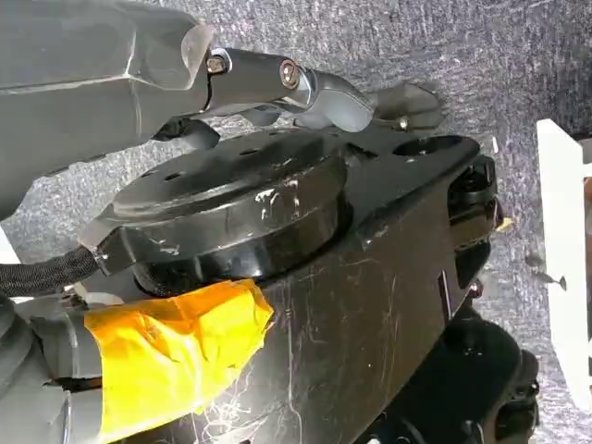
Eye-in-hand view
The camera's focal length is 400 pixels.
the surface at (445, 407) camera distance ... 27.3 cm
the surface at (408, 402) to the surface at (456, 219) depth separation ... 4.4 cm
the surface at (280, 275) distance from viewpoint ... 14.7 cm
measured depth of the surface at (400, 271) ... 18.7 cm
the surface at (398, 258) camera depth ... 18.5 cm
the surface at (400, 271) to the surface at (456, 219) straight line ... 7.1 cm
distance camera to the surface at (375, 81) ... 58.8 cm
